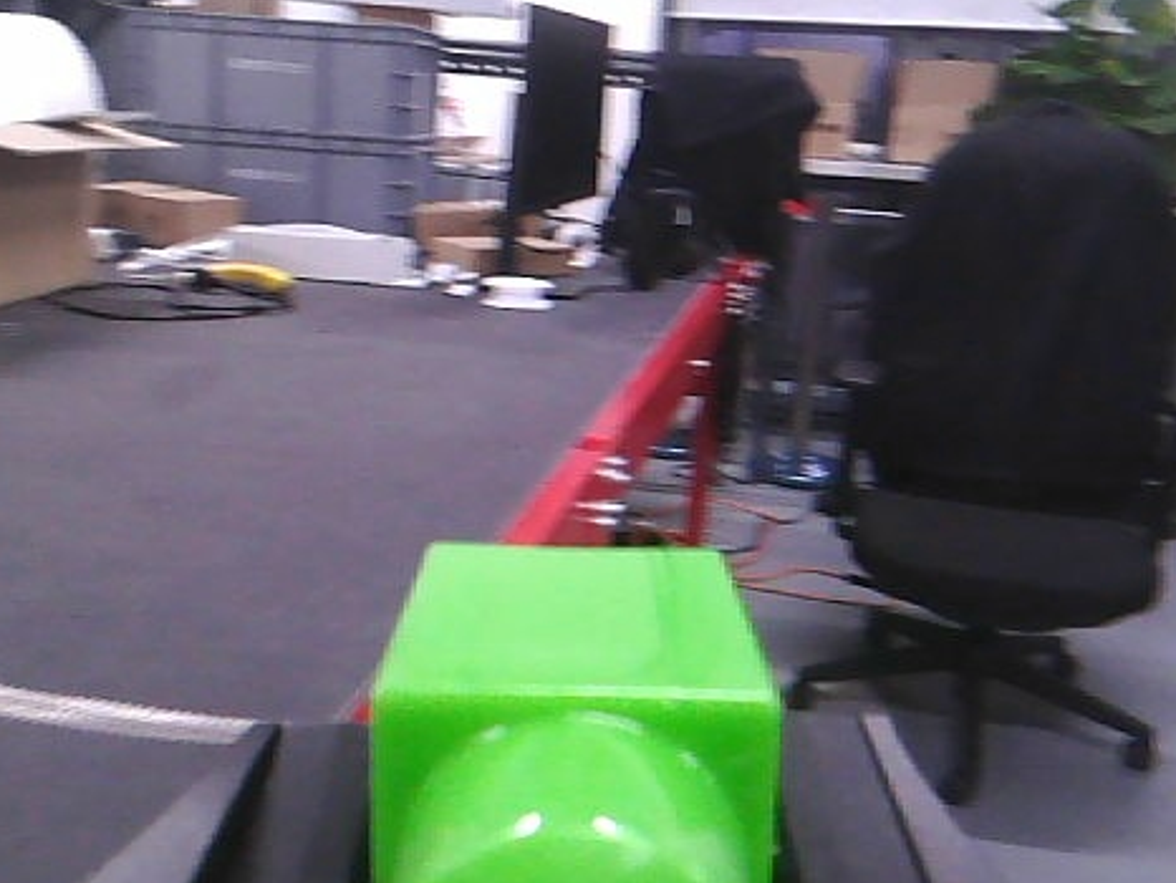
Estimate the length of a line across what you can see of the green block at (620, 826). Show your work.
True size ≈ 3.1 cm
Endpoints: (369, 823), (778, 829)
Size in pixels = √((778 − 369)² + (829 − 823)²) = 409 px
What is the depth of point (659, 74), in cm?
283.7
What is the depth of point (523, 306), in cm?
212.1
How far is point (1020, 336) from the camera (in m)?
2.473
